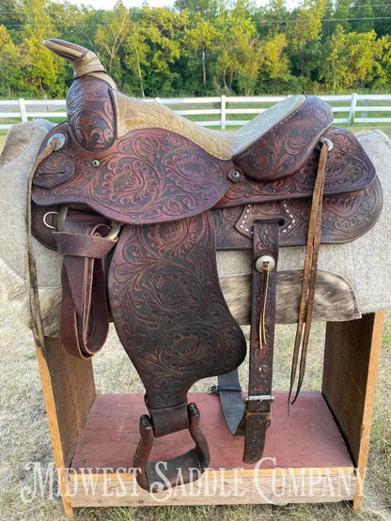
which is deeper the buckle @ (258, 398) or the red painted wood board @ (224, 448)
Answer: red painted wood board
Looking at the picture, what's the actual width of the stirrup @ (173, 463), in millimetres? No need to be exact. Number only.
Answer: 151
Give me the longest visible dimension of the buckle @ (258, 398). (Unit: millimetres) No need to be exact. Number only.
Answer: 57
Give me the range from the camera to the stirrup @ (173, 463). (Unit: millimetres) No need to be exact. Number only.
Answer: 904
